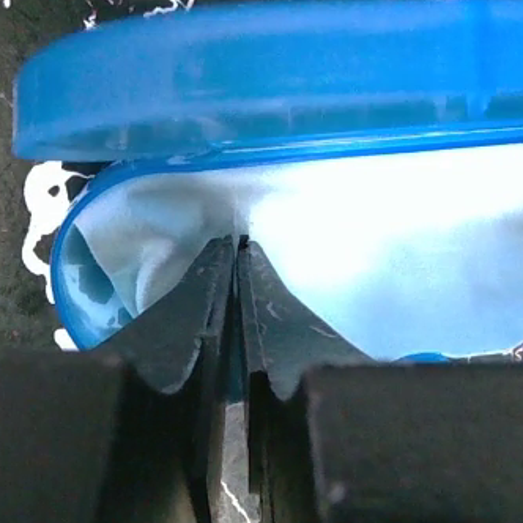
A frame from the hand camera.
How far apart are the fingertips and the cloth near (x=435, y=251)?
5.3 centimetres
